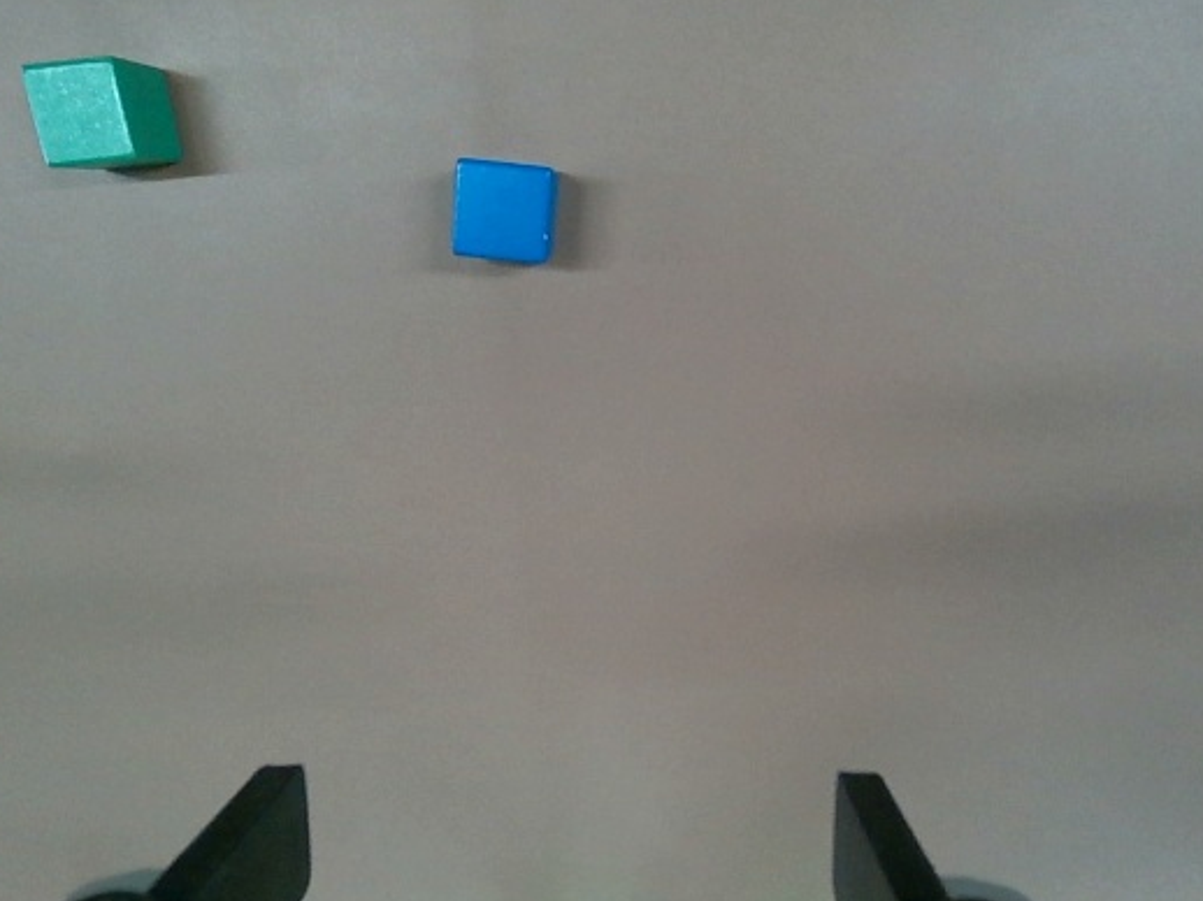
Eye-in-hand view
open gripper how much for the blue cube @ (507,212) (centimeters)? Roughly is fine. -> The blue cube @ (507,212): about 5 centimeters.
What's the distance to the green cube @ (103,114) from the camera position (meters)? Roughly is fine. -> 0.45 meters, roughly.
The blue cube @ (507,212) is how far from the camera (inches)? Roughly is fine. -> It's about 18 inches away.
